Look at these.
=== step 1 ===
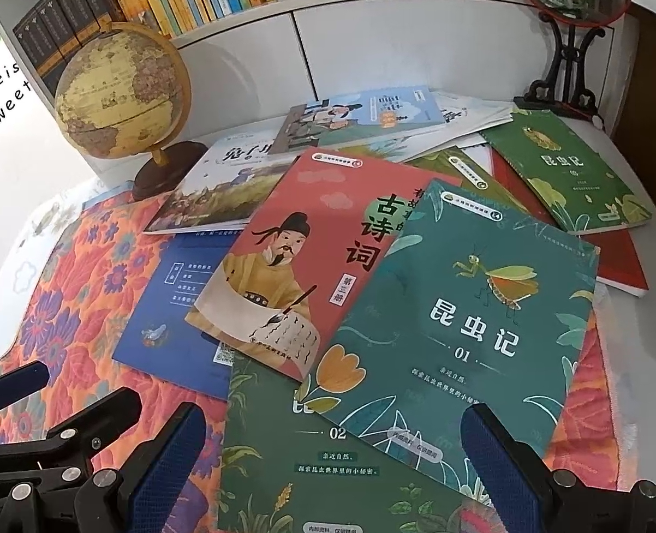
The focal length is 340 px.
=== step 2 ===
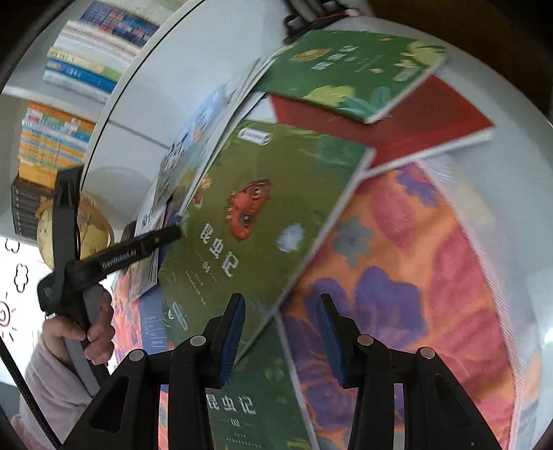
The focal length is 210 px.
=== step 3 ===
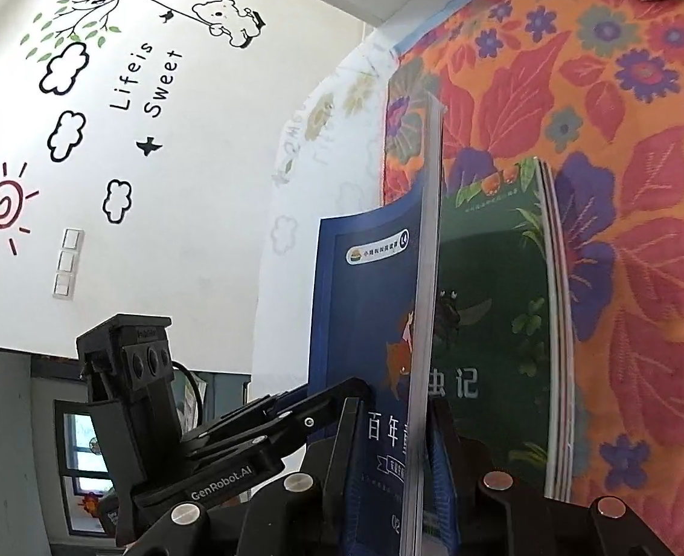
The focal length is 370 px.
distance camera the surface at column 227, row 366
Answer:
In this image, the depth of the surface at column 227, row 366 is roughly 1.340 m.
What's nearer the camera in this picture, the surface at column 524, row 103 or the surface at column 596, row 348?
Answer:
For the surface at column 524, row 103 versus the surface at column 596, row 348, closer to the camera is the surface at column 596, row 348.
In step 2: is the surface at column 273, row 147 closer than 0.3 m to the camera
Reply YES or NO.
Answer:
YES
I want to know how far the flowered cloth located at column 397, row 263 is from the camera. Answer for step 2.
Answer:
Looking through the camera, the flowered cloth located at column 397, row 263 is about 0.115 m away.
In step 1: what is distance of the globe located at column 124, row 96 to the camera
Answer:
Seen from the camera, the globe located at column 124, row 96 lies at a depth of 0.305 m.
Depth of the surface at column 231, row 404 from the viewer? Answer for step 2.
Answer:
As far as I can tell, the surface at column 231, row 404 is 0.159 m from the camera.
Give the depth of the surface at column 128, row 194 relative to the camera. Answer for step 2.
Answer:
The camera sees the surface at column 128, row 194 at a depth of 0.427 m.
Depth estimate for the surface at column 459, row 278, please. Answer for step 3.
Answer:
From the lens, the surface at column 459, row 278 is about 0.210 m away.
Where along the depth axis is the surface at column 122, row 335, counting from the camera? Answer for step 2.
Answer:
Along the camera's viewing axis, the surface at column 122, row 335 is 0.372 m out.
